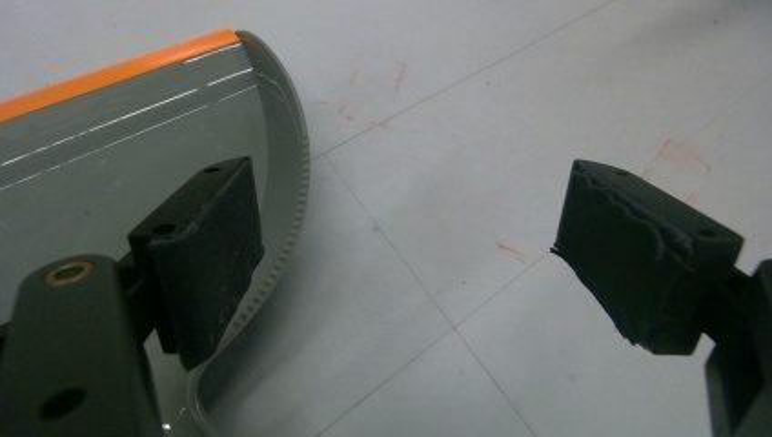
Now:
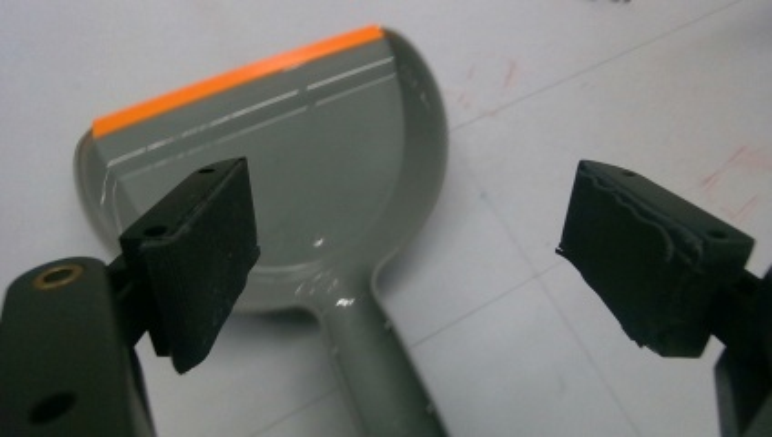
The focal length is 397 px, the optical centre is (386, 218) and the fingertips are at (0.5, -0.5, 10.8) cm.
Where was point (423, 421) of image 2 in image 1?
out of view
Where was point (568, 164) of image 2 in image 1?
[481, 177]
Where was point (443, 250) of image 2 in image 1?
[326, 309]
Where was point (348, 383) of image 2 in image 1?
out of view
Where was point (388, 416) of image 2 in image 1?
out of view
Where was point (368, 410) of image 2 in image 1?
out of view
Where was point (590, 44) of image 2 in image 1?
[491, 38]
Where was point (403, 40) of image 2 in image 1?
[260, 47]
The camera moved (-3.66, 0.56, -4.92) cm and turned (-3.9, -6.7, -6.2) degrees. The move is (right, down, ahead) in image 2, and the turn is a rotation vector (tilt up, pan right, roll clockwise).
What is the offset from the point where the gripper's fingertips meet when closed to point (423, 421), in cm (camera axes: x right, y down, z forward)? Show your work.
In image 1: out of view, so can't triangulate
Estimated depth ≈ 14.1 cm
Right of the camera = (x - centre x) · depth / focal length = (423 - 386) · 14.1 / 397 = 1.3 cm
Down from the camera = (y - centre y) · depth / focal length = (421 - 218) · 14.1 / 397 = 7.2 cm
From the fingertips = (right, down, depth) - fingertips = (1.3, 7.2, 14.1) - (0.5, -0.5, 10.8) = (0.8, 7.7, 3.3) cm
Would the fingertips close on that exact spot? no
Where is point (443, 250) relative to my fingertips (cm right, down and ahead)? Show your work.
In image 1: (326, 309)
Lens distortion: small
With the camera's turn undone = (326, 309) rotated by (3.9, 6.7, 6.2) degrees = (365, 276)
Disparity in x = 365 - 443 = -78 px
Pixels from centre = 365 - 386 = -21 px
Depth = (focal length · move right - pixels from centre · move ahead) / disparity = (397 · (-3.66) - (-21) · (-4.92)) / (-78) = (-1453.02 - 103.32) / (-78) = -1556.34 / (-78) = 20.0 cm
Right of the camera = (x - centre x) · depth / focal length = (443 - 386) · 20.0 / 397 = 2.9 cm
Down from the camera = (y - centre y) · depth / focal length = (250 - 218) · 20.0 / 397 = 1.6 cm
From the fingertips = (right, down, depth) - fingertips = (2.9, 1.6, 20.0) - (0.5, -0.5, 10.8) = (2.4, 2.1, 9.2) cm
Would the fingertips close on that exact spot? no
